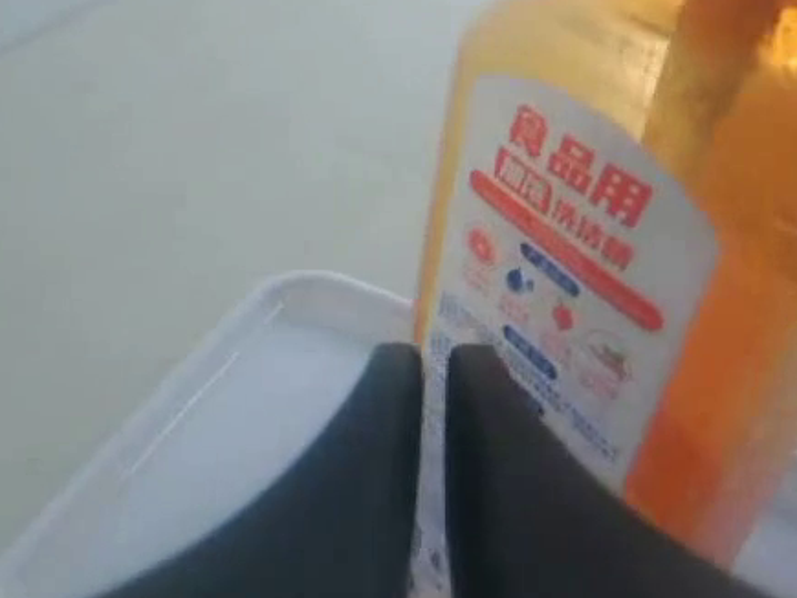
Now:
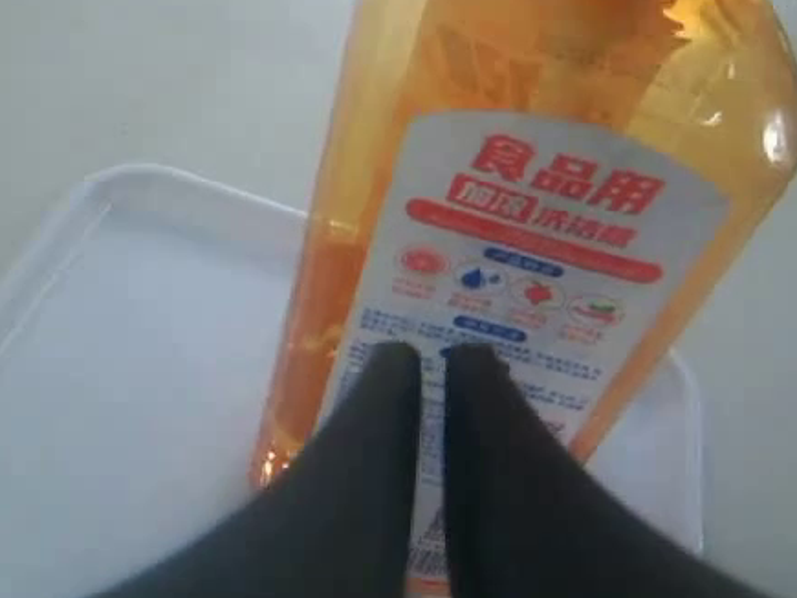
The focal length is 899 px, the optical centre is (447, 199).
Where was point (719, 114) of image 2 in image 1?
moved
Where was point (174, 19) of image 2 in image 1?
[351, 149]
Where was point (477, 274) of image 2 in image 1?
moved
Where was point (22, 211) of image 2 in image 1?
[202, 311]
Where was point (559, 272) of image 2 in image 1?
moved
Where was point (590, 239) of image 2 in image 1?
moved
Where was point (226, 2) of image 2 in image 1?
[398, 135]
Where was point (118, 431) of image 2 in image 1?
hidden
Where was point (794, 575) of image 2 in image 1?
out of view
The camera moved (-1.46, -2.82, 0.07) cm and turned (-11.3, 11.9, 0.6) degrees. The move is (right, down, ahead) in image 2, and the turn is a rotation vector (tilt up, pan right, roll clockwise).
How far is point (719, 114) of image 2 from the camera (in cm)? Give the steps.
Same point in image 1: it moved, so can't triangulate
Estimated depth ≈ 15.6 cm
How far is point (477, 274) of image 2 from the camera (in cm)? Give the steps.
Same point in image 1: it moved, so can't triangulate
Estimated depth ≈ 18.2 cm
